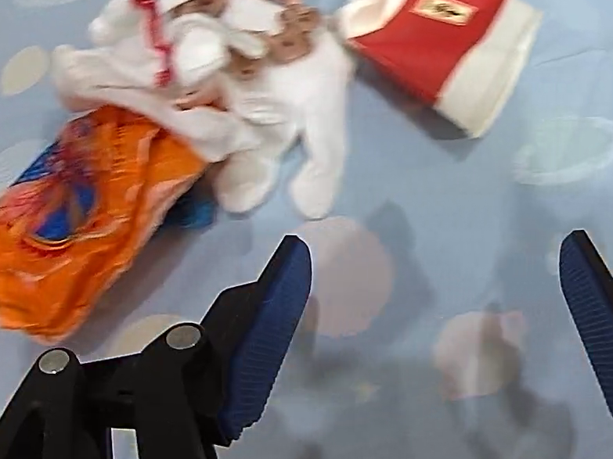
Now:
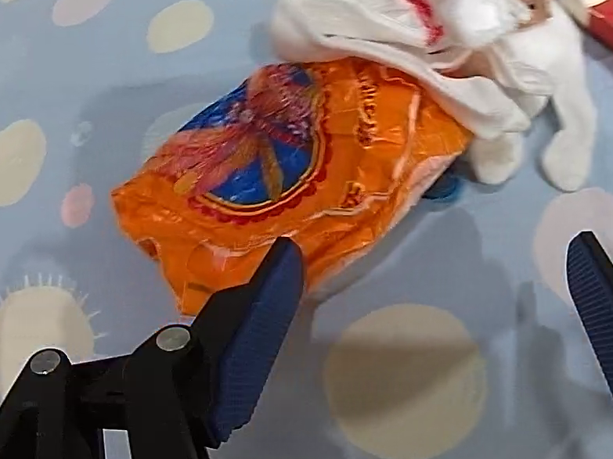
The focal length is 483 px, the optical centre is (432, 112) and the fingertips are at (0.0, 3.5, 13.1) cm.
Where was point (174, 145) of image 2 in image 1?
[11, 197]
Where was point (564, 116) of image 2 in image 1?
[313, 145]
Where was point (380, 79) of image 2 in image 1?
[130, 120]
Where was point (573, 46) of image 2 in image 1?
[337, 77]
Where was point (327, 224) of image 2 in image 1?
[91, 246]
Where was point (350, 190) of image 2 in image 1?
[108, 217]
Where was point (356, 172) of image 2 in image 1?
[104, 204]
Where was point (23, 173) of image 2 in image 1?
out of view
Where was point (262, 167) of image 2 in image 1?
[68, 208]
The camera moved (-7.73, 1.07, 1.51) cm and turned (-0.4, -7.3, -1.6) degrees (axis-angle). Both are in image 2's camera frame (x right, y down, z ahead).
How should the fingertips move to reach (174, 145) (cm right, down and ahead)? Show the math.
Same point in image 1: (11, 197)
Lens distortion: too large to triangulate
Depth ≈ 14.4 cm
Right of the camera ≈ -8.6 cm
Down from the camera ≈ 1.1 cm
From the fingertips = (right, down, depth) - fingertips = (-8.6, 1.1, 14.4) - (0.0, 3.5, 13.1) = (-8.6, -2.4, 1.3) cm
Would the fingertips close on that exact spot? no
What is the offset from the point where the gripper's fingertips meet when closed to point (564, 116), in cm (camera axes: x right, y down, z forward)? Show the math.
Same point in image 1: (313, 145)
Lens distortion: small
Corrected for the turn = (313, 145) rotated by (0.4, 7.3, 1.6) degrees = (376, 138)
Parallax in x = 376 - 564 = -188 px
Pixels from centre = 376 - 432 = -56 px
Depth = (focal length × move right - pixels from centre × move ahead) / parallax = (483 × (-7.73) - (-56) × 1.51) / (-188) = (-3733.59 - (-84.56)) / (-188) = -3649.03 / (-188) = 19.4 cm
Right of the camera ≈ 5.5 cm
Down from the camera ≈ 0.1 cm
From the fingertips = (right, down, depth) - fingertips = (5.5, 0.1, 19.4) - (0.0, 3.5, 13.1) = (5.5, -3.4, 6.3) cm
Would the fingertips close on that exact spot? no
